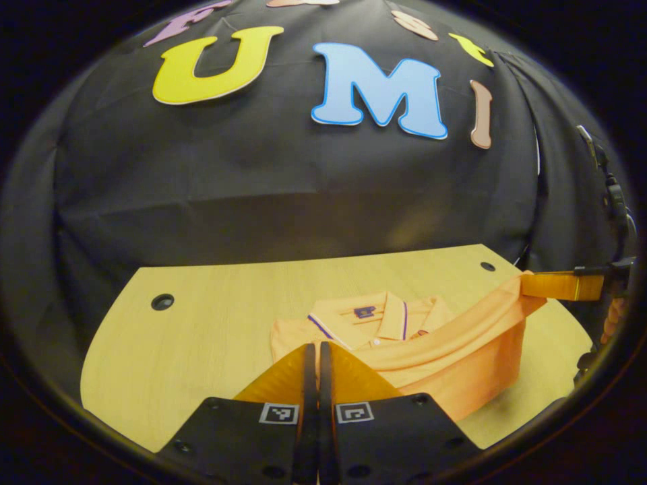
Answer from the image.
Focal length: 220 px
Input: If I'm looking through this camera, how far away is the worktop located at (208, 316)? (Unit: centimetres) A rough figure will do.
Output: The depth is 34 cm.
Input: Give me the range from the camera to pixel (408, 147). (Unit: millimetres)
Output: Its depth is about 488 mm.
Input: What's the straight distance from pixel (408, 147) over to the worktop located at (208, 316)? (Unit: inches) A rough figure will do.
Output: About 25 in, straight-line.
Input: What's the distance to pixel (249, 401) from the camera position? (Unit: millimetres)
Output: Estimated at 62 mm.
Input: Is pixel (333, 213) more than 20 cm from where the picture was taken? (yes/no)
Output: Yes.
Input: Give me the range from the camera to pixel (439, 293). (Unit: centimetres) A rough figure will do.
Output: It's roughly 43 cm from the lens.
